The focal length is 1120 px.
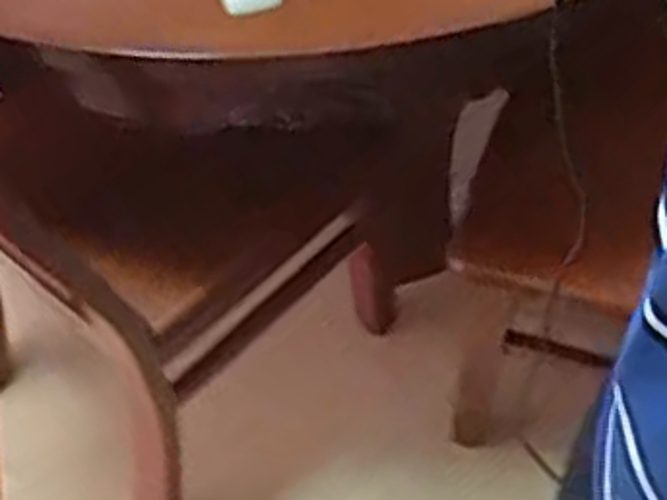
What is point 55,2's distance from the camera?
99.3 cm

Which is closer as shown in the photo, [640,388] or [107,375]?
[640,388]

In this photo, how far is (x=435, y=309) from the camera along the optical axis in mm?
1591

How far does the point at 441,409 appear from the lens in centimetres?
155.5

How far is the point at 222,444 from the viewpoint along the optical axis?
148.7 cm

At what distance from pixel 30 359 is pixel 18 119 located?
718mm

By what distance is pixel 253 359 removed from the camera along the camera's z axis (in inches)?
59.77

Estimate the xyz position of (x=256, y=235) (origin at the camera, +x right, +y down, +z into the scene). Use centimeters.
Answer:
(-8.1, -1.5, 117.5)

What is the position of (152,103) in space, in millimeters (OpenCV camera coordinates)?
(-163, -131, 999)

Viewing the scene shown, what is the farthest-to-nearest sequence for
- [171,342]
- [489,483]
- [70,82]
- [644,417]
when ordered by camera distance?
[489,483], [171,342], [70,82], [644,417]

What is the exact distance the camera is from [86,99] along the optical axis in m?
0.96

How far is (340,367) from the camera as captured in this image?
155.3 centimetres

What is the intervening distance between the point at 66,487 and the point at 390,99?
31.12 inches

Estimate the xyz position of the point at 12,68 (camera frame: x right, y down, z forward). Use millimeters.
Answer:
(-261, -147, 899)

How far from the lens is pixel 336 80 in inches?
37.81

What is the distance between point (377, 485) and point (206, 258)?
51.6 centimetres

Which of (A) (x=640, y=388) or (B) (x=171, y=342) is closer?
(A) (x=640, y=388)

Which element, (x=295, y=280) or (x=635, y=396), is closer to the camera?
(x=635, y=396)

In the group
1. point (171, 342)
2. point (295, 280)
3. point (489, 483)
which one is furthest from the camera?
point (489, 483)

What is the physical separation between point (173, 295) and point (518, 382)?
1.720 feet

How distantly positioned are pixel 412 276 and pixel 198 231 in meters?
0.51

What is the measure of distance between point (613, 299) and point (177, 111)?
0.43 m

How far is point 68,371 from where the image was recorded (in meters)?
1.59
